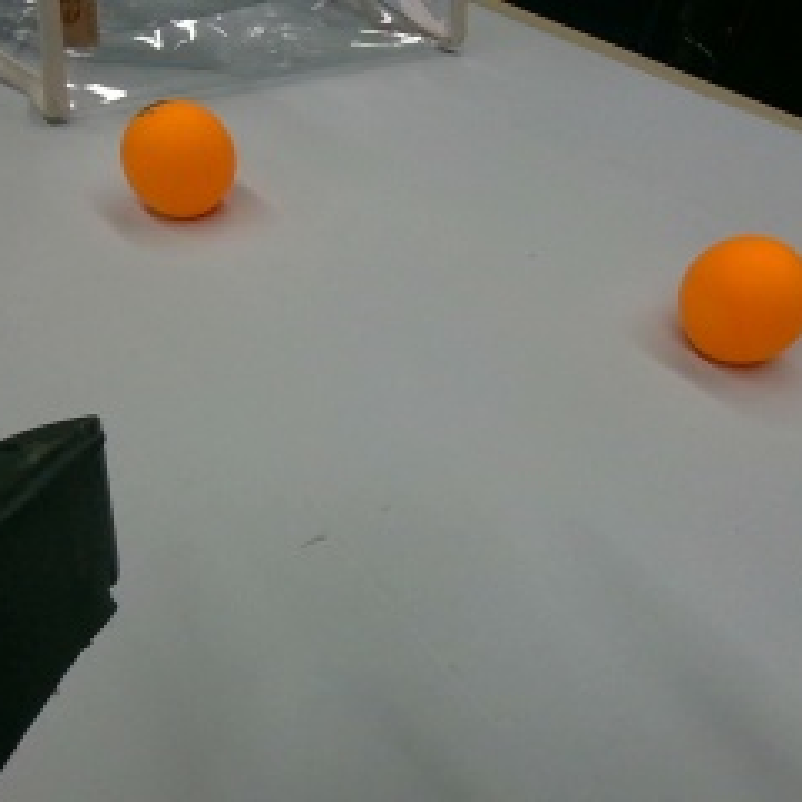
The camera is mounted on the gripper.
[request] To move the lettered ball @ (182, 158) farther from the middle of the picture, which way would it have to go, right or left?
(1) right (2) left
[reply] (2)
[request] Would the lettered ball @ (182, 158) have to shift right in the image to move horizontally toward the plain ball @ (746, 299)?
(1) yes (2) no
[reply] (1)
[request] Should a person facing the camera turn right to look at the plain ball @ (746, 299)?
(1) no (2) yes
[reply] (1)
